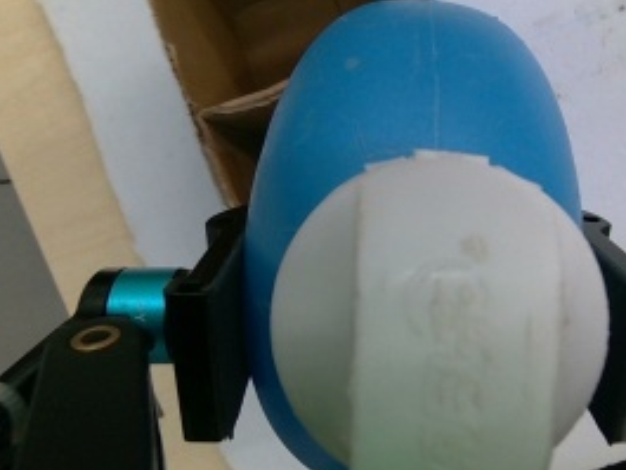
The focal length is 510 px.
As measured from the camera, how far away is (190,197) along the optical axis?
378 mm

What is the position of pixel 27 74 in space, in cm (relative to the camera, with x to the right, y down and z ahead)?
(-21.2, -12.0, 39.9)

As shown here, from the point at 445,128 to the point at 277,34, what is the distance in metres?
0.29

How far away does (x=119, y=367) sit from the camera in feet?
0.22

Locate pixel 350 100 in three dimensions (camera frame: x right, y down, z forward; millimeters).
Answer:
(6, -21, 81)

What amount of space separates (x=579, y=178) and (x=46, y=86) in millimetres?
390

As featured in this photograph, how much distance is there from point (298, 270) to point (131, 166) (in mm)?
349

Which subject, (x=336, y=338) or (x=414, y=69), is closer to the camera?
(x=336, y=338)

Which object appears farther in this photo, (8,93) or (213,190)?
(8,93)

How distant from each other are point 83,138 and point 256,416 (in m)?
0.25

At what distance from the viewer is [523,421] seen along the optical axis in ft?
0.16

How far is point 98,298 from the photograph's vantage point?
0.282ft

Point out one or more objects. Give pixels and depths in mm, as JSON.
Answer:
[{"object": "bottle", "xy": [412, 100], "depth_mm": 78}, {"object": "white cap", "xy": [433, 338], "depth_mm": 50}]

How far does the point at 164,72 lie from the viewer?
1.222 feet

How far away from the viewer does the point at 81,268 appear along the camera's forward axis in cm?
42.1

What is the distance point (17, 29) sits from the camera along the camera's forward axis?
39.3 cm

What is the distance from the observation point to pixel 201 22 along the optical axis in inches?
9.96
